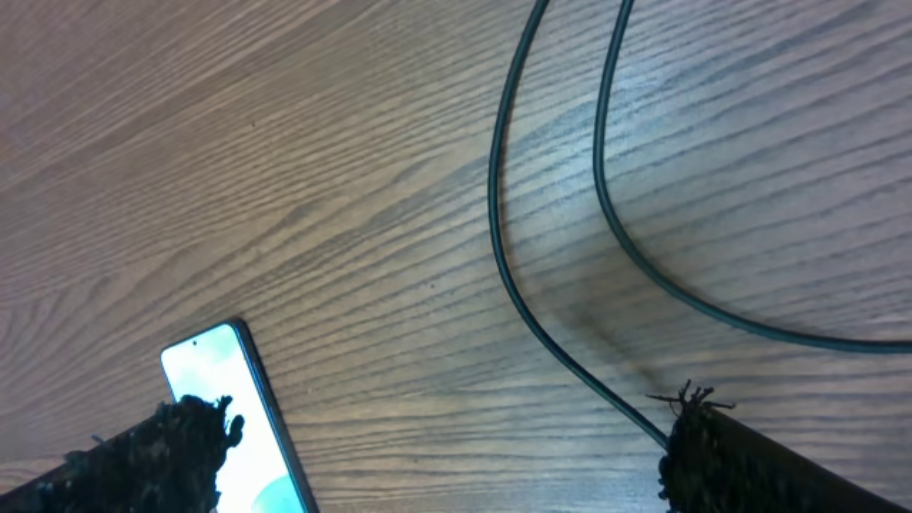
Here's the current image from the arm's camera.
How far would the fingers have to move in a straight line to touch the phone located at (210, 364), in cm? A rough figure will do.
25
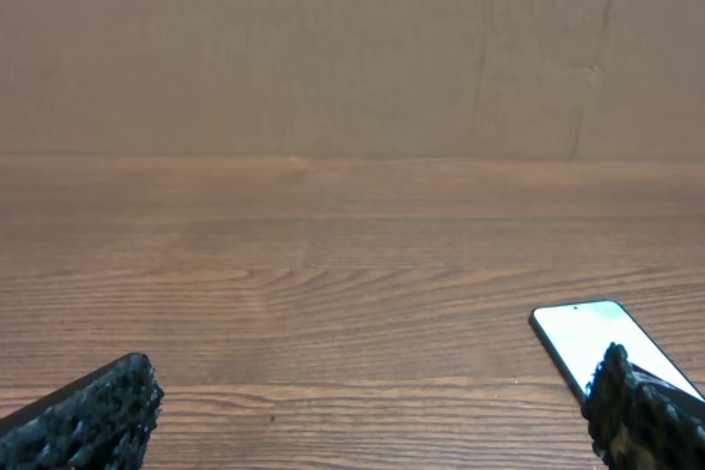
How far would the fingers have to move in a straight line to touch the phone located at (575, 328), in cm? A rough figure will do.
29
